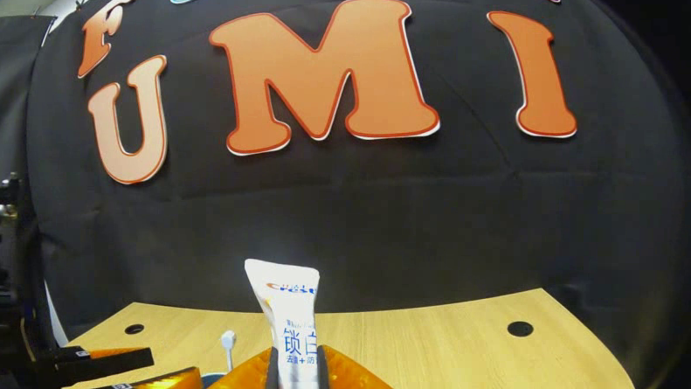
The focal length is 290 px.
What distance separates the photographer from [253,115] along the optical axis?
0.440m

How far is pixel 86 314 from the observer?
1.465 ft

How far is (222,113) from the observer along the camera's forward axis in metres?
0.443

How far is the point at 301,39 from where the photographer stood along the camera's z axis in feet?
1.302

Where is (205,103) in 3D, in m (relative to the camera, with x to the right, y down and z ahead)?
(-0.244, -0.199, 0.441)

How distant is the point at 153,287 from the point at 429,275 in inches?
25.67

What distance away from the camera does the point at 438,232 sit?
18.37 inches

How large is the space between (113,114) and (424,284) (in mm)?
796

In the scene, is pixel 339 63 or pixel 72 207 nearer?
pixel 339 63

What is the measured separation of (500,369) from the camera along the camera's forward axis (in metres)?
0.287

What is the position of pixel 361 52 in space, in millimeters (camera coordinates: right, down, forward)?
(36, -258, 394)

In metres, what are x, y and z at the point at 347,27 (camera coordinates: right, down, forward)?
(0.019, -0.315, 0.385)

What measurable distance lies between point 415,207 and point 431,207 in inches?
1.08

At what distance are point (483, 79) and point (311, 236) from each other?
1.442 feet

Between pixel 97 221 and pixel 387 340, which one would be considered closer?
pixel 387 340

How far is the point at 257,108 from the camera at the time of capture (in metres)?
0.435

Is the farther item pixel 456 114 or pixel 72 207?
pixel 72 207

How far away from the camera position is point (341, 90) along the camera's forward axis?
0.415 meters

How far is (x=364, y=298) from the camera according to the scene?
1.672 feet

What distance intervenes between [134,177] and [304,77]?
0.429m

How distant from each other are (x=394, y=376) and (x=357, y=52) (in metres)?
0.557
